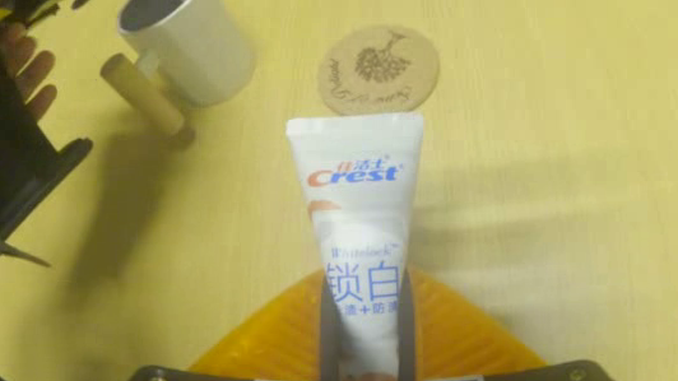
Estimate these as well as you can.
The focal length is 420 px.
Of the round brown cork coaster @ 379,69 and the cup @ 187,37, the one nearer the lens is the cup.
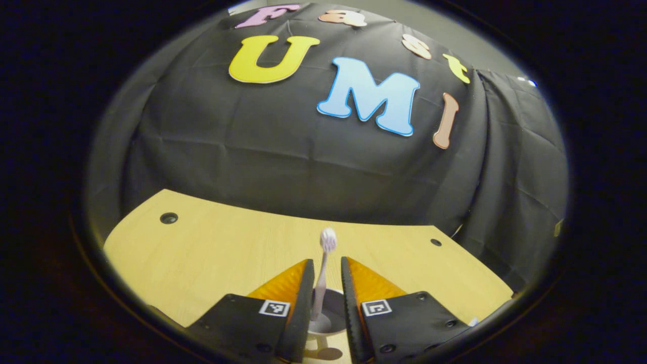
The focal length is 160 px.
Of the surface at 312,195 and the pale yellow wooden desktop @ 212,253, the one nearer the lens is the pale yellow wooden desktop @ 212,253.
